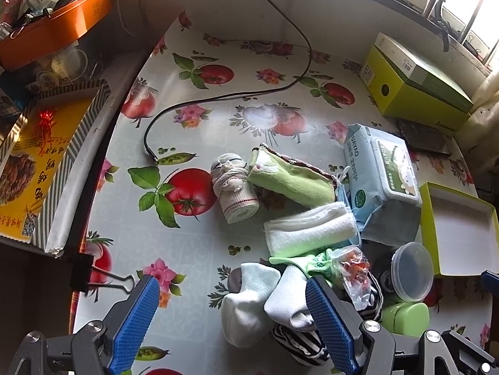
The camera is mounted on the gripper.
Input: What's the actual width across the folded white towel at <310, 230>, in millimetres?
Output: I'd estimate 44 mm.
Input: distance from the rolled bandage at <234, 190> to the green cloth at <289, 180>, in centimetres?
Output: Roughly 6.4 cm in a straight line.
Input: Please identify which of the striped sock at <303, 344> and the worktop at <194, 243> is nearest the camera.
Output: The striped sock.
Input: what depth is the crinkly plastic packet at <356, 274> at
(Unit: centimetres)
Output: Somewhere near 20.9 cm.
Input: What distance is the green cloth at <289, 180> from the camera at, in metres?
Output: Maybe 0.257 m.
